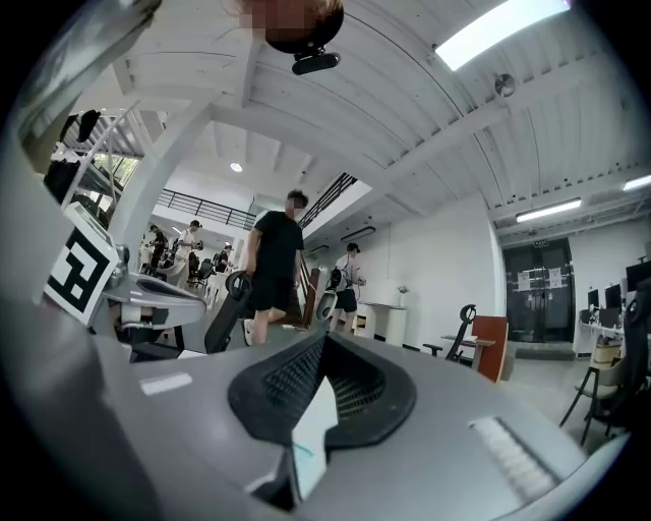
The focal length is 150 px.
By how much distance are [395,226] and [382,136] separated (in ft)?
6.715

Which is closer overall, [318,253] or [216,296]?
[216,296]

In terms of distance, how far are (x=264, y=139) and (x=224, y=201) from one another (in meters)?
2.989

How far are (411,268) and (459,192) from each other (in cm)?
154.4

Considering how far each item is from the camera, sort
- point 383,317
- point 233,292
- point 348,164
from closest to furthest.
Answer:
point 233,292 → point 348,164 → point 383,317

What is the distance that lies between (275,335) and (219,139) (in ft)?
17.263

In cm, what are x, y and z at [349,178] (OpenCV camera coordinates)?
(46.1, -182.4, 328.7)

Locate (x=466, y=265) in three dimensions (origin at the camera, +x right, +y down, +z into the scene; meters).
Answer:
(1.980, 0.115, 1.765)

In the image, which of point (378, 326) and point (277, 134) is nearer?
point (277, 134)

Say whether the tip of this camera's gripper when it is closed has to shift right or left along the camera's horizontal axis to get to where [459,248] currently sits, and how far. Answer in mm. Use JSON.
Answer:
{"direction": "right", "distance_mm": 1984}

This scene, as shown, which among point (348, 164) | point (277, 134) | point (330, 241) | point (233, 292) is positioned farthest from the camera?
point (330, 241)

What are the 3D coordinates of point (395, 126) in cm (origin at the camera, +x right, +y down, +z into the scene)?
(72.6, -144.4, 130.1)

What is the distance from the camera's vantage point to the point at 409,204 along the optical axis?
230.6 centimetres

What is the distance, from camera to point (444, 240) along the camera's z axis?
215.7cm

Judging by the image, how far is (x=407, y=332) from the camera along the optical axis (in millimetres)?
2275

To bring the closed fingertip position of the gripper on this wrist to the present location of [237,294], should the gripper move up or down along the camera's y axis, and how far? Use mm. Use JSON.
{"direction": "down", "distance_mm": 145}

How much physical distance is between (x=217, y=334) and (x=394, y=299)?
2794 millimetres

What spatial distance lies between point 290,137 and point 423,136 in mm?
1527

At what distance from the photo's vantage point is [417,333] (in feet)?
6.932

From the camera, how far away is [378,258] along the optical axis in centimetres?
337.5

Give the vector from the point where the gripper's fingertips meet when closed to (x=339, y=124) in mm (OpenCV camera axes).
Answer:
(118, -1568, 1309)

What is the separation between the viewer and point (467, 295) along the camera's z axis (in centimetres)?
165.0

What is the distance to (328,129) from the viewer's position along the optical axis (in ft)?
4.915

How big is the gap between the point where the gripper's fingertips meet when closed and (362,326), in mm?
2937

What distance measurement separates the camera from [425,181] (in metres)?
1.962

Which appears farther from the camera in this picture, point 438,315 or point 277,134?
point 438,315

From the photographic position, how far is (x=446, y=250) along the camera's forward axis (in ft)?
6.871
